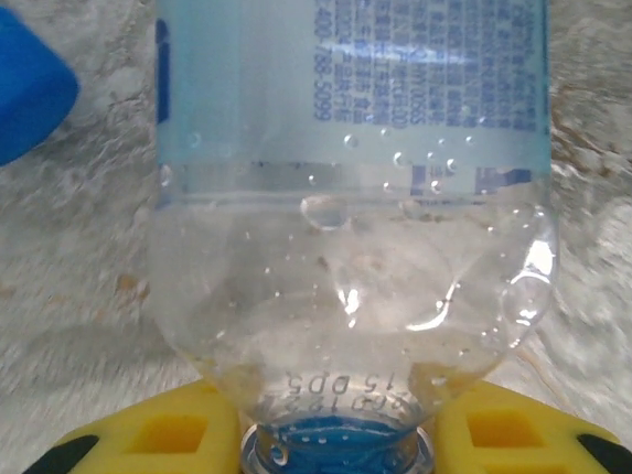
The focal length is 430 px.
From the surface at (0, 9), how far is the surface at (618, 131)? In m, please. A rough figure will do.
0.19 meters

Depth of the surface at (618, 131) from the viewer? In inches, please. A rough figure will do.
6 inches

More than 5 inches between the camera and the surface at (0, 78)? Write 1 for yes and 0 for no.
0

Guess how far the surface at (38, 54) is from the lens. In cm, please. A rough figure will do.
9 centimeters

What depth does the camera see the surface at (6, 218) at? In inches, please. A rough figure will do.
4 inches

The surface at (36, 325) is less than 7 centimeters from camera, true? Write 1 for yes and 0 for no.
0

